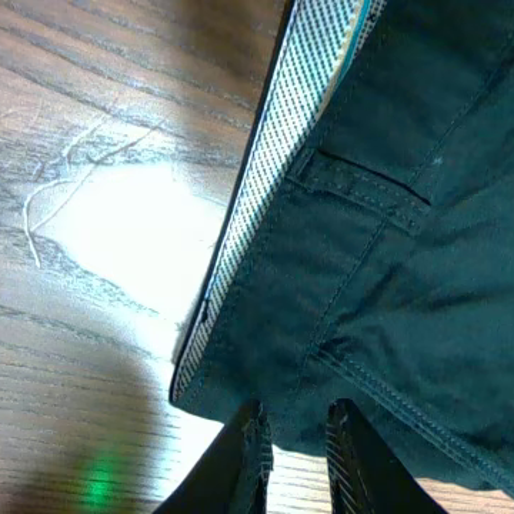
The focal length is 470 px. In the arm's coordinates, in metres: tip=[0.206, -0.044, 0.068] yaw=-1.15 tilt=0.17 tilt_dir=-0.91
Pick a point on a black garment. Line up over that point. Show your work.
Black garment: pixel (493, 284)
Where the gripper would land: (262, 269)
Error right in the image ≈ 0.093 m
Error up in the image ≈ -0.014 m
Image right, in the arm's axes = (cos(yaw), sin(yaw)) = (cos(-1.15), sin(-1.15)) = (0.408, -0.913)
Image up, in the arm's axes = (-sin(yaw), cos(yaw)) = (0.913, 0.408)
Move = error right × image right + error up × image up = 0.093 × (0.408, -0.913) + (-0.014) × (0.913, 0.408) = (0.025, -0.091) m
Target = tip + move = (0.206, -0.044) + (0.025, -0.091) = (0.231, -0.135) m
Length of the move = √(0.025² + (-0.091)²) = 0.094 m
Lined up to begin with (within 0.02 m)? 0.094 ≥ 0.02, so no
